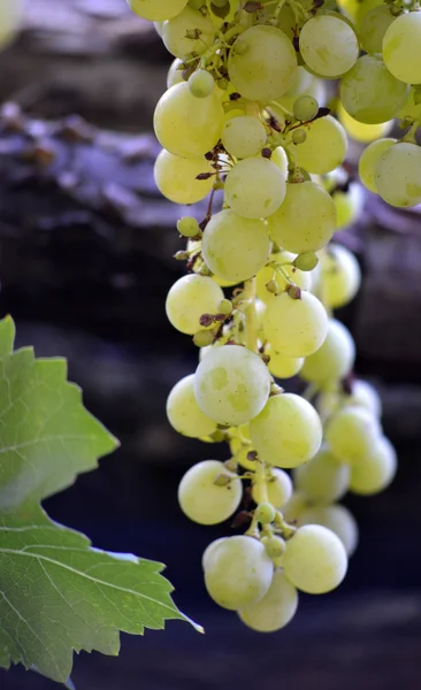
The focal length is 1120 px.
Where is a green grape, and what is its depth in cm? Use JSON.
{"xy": [231, 384], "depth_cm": 22.5}
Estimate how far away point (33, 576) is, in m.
0.244
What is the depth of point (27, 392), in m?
0.242
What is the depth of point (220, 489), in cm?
25.5
